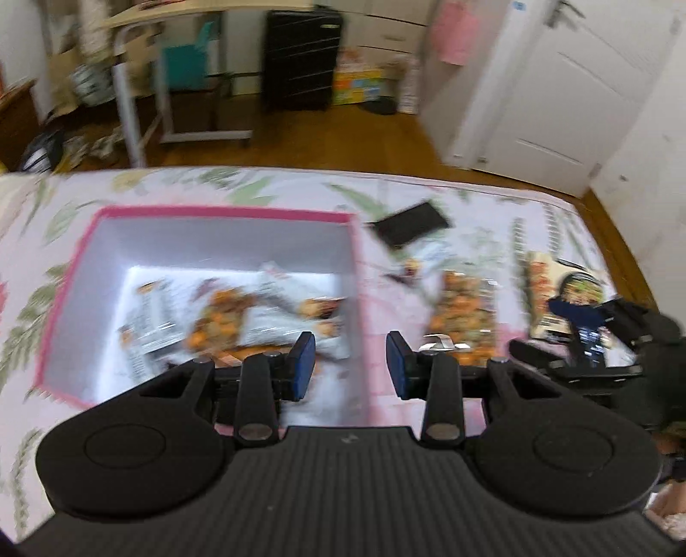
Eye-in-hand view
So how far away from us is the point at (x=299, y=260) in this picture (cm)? 36.7 centimetres
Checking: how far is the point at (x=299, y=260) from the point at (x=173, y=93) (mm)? 1243 millimetres
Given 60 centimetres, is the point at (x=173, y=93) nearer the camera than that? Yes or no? no
